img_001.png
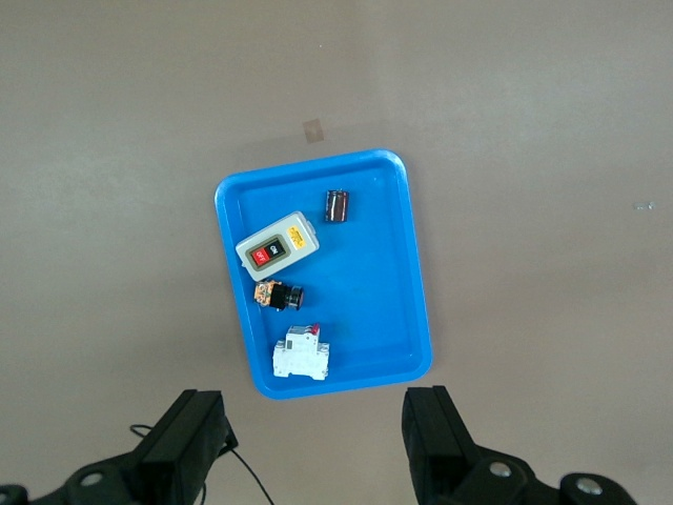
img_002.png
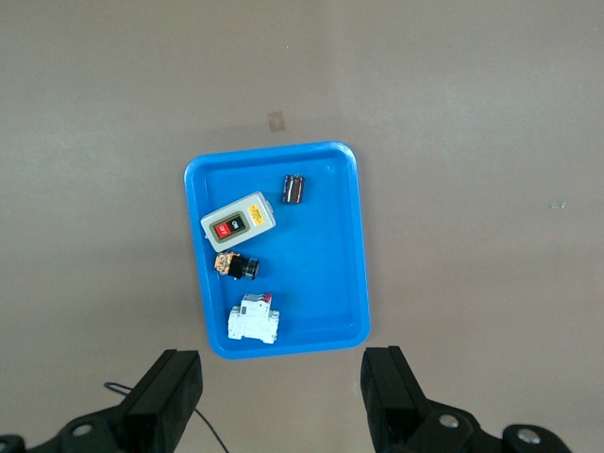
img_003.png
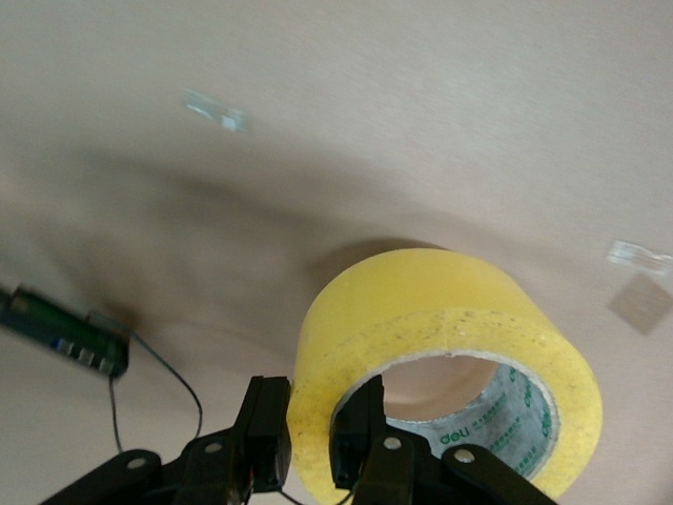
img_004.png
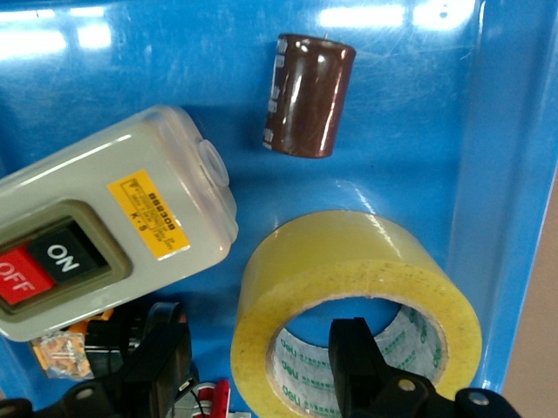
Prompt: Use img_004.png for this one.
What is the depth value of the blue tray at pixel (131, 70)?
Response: 141 mm

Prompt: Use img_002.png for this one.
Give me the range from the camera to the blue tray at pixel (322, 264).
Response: 607 mm

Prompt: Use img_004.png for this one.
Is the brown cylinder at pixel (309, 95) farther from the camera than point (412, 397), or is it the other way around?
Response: the brown cylinder at pixel (309, 95)

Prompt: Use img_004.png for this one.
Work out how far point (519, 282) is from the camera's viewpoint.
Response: 157 mm

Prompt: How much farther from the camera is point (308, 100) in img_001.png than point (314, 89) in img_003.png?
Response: 384 mm

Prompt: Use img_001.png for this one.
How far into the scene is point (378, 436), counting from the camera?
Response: 641 mm

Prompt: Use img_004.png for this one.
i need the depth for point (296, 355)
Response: 193 mm

